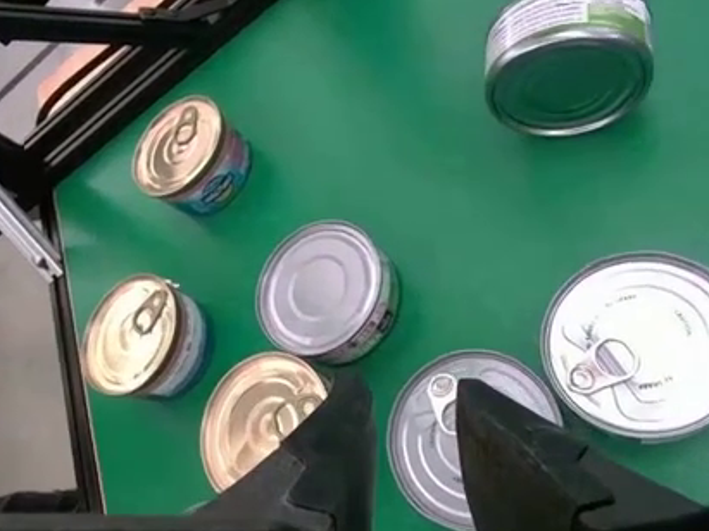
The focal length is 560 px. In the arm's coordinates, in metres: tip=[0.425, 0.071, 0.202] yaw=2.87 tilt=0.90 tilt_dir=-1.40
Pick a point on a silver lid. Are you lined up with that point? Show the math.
Silver lid: pixel (428, 452)
Spot straight below the gripper: (579, 492)
Gap right in the picture: about -0.063 m
Gap up in the picture: about 0.019 m
Picture right, in the arm's axes = (cos(yaw), sin(yaw)) = (cos(2.87), sin(2.87)) = (-0.963, 0.268)
Picture up, in the arm's axes = (-sin(yaw), cos(yaw)) = (-0.268, -0.963)
Move = gap right * picture right + gap up * picture up = -0.063 * (-0.963, 0.268) + 0.019 * (-0.268, -0.963) = (0.056, -0.035) m
Goal = tip + move = (0.425, 0.071) + (0.056, -0.035) = (0.481, 0.036) m
Length of the move = sqrt(0.056^2 + (-0.035)^2) = 0.066 m
Lined up (within 0.02 m)? 0.066 >= 0.02, so no
